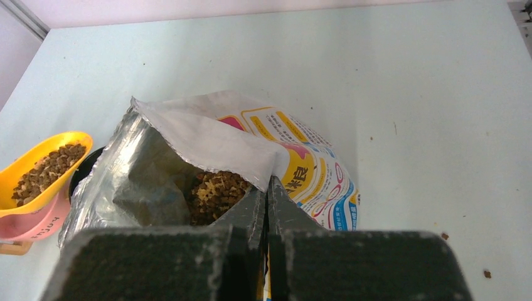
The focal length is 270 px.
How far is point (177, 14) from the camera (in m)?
0.670
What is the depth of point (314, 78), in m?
0.532
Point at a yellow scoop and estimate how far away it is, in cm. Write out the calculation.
Position in the image: (12, 174)
Opposite edges: (27, 152), (57, 192)
Size in the image = √((57 − 27)² + (192 − 152)²) = 50 px
True size ≈ 5.9 cm
Depth = focal length × true size / size in the image = 270 × 5.9 / 50 = 31.9 cm
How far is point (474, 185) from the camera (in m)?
0.402
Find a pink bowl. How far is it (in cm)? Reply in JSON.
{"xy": [30, 227], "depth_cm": 45.1}
